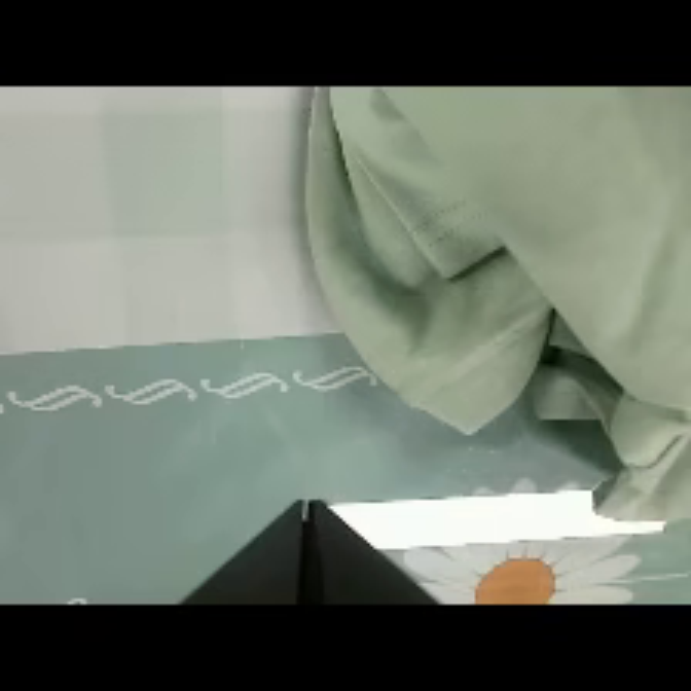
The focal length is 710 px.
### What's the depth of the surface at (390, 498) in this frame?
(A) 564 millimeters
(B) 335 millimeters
B

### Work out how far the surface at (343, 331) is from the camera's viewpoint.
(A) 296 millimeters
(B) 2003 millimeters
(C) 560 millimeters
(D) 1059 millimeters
A

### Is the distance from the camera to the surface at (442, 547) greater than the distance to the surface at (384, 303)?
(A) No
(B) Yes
B

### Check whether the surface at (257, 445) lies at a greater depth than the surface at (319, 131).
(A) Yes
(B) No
A

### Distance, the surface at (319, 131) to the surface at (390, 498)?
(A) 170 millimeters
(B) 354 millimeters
A

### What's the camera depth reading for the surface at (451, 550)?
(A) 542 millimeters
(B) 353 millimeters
B

